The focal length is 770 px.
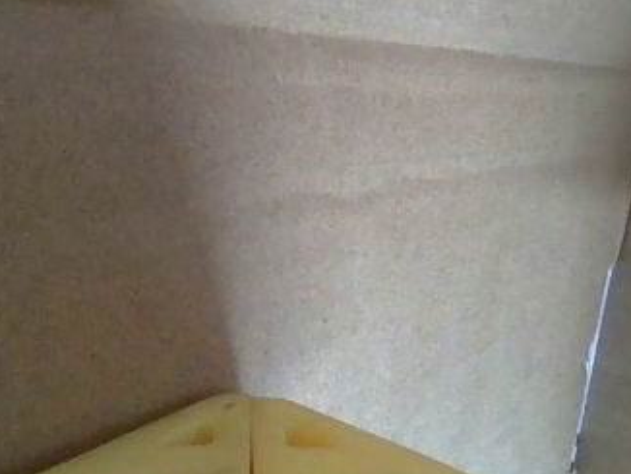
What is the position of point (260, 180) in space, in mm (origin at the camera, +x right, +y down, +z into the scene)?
(-7, -7, 93)

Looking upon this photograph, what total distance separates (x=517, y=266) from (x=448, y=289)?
0.096 feet

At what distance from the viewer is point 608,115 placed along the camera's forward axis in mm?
184

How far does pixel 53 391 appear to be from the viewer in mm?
77

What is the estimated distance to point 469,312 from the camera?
151 millimetres

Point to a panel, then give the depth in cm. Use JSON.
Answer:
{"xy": [101, 173], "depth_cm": 7.4}

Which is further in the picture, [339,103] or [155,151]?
[339,103]

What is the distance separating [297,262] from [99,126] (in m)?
0.039

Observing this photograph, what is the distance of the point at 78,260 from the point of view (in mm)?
75

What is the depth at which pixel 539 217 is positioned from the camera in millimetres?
166

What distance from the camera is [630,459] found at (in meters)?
0.230

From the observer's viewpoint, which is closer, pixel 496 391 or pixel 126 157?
pixel 126 157

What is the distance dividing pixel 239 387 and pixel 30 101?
50 millimetres

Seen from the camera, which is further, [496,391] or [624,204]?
[624,204]

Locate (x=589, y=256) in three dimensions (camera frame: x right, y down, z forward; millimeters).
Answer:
(68, 4, 200)

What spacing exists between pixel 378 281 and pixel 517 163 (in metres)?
0.046

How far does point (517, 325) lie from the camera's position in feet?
0.571

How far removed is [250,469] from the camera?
7.5cm
